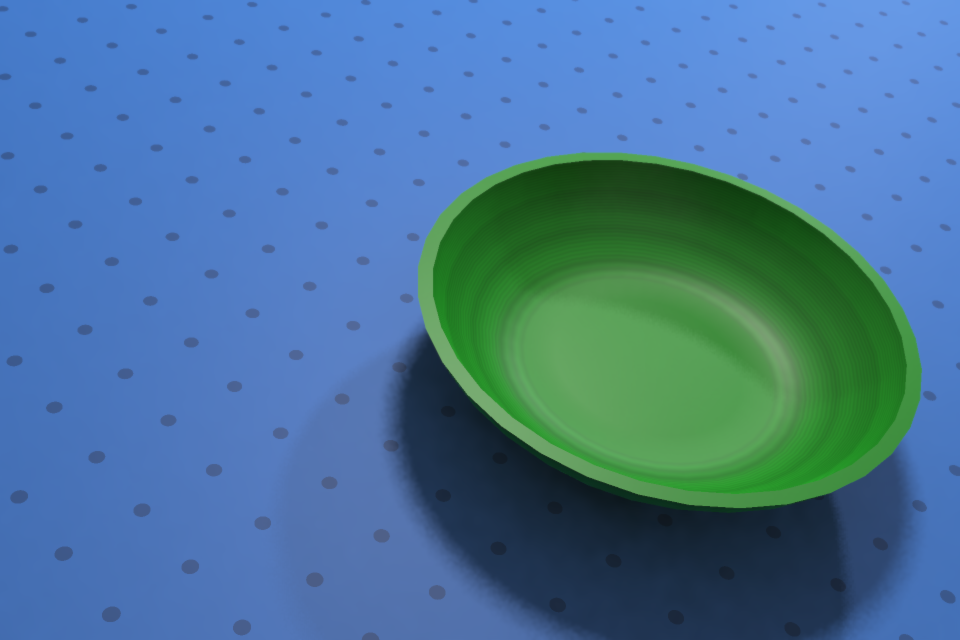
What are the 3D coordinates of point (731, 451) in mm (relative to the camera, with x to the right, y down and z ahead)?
(50, 26, 231)

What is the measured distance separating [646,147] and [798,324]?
0.255 feet

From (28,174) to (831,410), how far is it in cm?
18.5

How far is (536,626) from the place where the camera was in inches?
7.90

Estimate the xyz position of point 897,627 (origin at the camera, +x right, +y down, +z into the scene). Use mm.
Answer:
(75, 56, 212)

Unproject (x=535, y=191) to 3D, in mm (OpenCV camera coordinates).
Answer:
(12, -29, 262)

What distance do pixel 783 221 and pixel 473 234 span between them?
0.235ft

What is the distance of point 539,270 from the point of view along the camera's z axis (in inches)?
10.24

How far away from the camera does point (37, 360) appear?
228 millimetres

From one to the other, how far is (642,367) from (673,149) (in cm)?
9.0

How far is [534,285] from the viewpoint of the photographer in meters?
0.258

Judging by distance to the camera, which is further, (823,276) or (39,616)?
(823,276)

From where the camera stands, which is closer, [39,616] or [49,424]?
[39,616]

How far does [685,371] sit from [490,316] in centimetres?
4.3

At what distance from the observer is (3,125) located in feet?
0.918

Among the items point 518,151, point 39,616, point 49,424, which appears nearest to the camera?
point 39,616

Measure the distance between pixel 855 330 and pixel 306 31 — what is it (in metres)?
0.174

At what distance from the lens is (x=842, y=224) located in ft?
0.985

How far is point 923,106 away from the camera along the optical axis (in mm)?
350

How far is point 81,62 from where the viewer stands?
303 millimetres

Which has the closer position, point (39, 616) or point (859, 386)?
point (39, 616)

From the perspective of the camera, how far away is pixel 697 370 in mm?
247

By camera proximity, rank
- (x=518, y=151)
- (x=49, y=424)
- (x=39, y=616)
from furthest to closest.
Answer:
(x=518, y=151) > (x=49, y=424) > (x=39, y=616)
